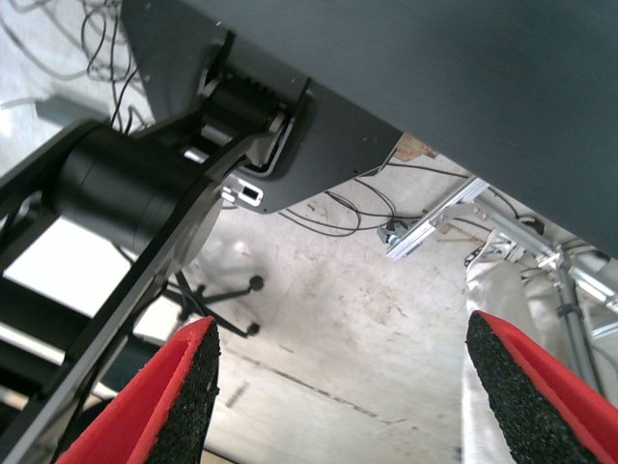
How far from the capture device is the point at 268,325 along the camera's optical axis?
209.2cm

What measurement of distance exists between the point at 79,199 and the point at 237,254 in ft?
4.427

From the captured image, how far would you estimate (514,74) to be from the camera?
10.9 centimetres

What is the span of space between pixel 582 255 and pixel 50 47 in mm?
1896

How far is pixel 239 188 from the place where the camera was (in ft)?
3.120

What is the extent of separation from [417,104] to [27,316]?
13.46 inches

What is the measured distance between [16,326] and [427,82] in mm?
352

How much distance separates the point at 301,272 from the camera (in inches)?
66.52

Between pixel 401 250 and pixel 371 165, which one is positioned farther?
pixel 401 250

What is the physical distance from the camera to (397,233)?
1.261 meters

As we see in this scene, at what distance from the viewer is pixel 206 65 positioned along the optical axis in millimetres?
783

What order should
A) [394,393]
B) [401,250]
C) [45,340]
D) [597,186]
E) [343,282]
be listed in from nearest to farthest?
1. [597,186]
2. [45,340]
3. [401,250]
4. [343,282]
5. [394,393]

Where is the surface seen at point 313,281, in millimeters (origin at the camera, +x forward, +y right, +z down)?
(1709, 9, 200)

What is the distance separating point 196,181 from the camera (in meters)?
0.434

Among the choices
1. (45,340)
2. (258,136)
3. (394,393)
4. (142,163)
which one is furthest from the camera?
(394,393)

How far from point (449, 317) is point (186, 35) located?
1.421 meters

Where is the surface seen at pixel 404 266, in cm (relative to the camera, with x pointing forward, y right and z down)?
(147.8, 36.7, 11.2)

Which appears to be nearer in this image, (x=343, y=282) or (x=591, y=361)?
(x=591, y=361)

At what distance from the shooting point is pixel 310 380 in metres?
2.416

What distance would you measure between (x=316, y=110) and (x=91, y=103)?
108.9cm

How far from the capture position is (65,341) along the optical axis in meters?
0.306

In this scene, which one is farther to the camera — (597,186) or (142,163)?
(142,163)

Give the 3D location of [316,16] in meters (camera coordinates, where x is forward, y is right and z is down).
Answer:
(0.114, 0.002, -0.068)
